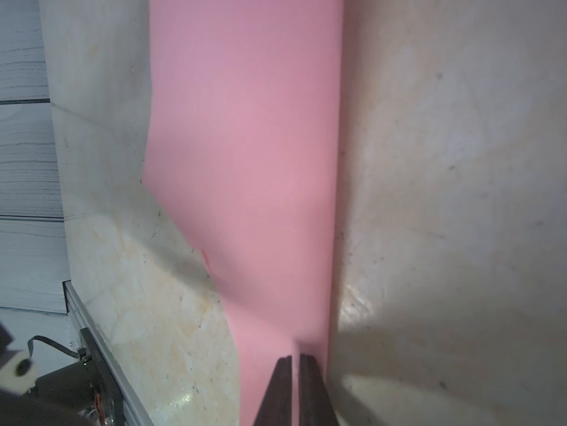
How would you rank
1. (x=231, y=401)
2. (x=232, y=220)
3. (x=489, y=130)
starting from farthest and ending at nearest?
(x=231, y=401) → (x=232, y=220) → (x=489, y=130)

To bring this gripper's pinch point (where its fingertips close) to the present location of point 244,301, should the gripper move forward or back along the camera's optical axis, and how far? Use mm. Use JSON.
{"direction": "forward", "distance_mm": 22}

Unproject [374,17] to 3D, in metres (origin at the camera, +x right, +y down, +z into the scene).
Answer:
(0.025, -0.049, 0.065)

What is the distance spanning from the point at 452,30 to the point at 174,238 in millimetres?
168

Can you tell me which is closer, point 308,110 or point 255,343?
point 308,110

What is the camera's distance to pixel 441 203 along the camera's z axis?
0.058m

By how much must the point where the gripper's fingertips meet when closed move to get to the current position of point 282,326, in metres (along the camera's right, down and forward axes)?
(-0.007, -0.012, 0.005)

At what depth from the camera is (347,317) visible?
0.079 metres

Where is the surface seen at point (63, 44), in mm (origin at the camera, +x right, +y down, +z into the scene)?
(-281, -202, 337)

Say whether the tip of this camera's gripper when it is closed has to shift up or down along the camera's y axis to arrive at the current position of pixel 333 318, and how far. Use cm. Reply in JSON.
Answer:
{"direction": "up", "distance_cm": 2.0}

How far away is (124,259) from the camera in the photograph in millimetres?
251

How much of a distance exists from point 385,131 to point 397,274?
38 mm

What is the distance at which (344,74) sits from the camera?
0.071m

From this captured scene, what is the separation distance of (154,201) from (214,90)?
0.115m

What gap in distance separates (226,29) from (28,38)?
631 mm

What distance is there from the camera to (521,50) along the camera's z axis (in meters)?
0.047

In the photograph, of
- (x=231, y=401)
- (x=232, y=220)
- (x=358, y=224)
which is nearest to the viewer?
(x=358, y=224)

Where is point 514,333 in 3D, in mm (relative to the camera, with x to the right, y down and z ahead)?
(53, 26, 50)

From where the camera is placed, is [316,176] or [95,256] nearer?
[316,176]

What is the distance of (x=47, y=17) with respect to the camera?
0.393 m

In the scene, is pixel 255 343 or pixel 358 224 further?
pixel 255 343

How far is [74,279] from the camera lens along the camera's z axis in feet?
1.583

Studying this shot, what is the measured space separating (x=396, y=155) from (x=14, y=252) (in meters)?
0.720

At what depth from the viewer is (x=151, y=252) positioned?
0.656ft

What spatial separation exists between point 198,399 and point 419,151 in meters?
0.194

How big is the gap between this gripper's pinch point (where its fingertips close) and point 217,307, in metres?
0.062

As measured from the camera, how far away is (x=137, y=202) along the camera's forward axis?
0.212 m
